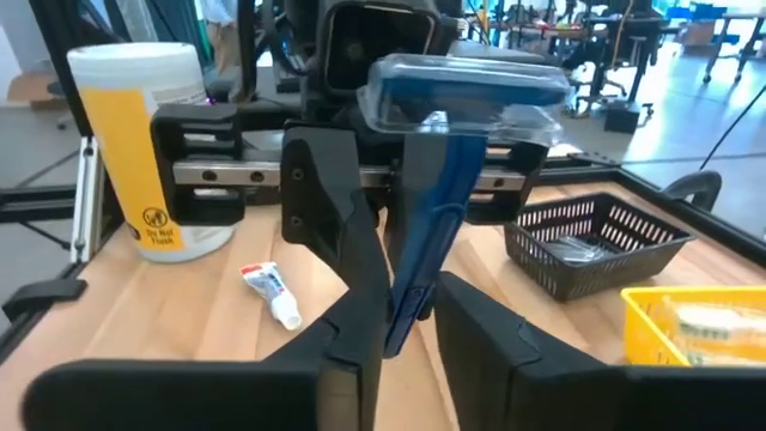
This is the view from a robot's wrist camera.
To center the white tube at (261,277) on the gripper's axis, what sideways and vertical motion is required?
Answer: left by 4.9 inches, down by 5.0 inches
